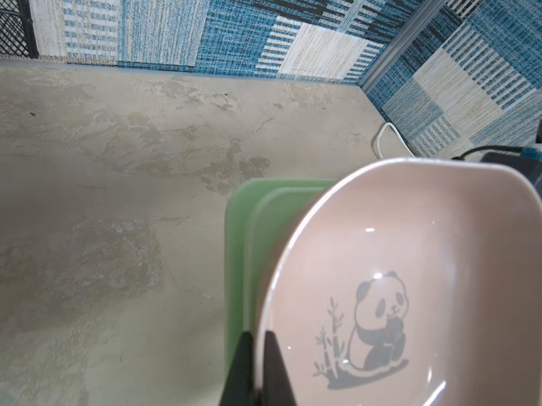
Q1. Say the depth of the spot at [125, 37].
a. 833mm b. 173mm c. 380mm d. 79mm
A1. c

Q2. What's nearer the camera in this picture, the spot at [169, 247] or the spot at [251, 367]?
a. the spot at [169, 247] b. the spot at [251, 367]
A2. b

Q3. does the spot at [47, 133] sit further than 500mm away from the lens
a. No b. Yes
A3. a

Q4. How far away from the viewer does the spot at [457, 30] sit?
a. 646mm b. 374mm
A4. a

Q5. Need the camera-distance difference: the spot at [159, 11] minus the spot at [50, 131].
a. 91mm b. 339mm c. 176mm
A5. a

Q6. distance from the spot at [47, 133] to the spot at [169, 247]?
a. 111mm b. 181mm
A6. b

